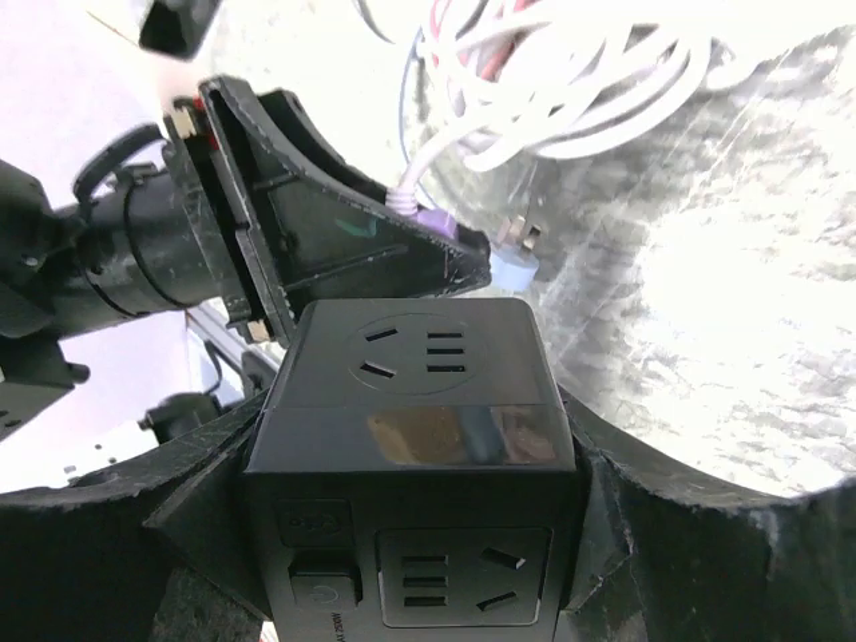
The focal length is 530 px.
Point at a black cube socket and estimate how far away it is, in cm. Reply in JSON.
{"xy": [415, 484], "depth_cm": 8.5}
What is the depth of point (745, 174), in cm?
22.1
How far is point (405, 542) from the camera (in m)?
0.091
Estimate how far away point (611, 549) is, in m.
0.071
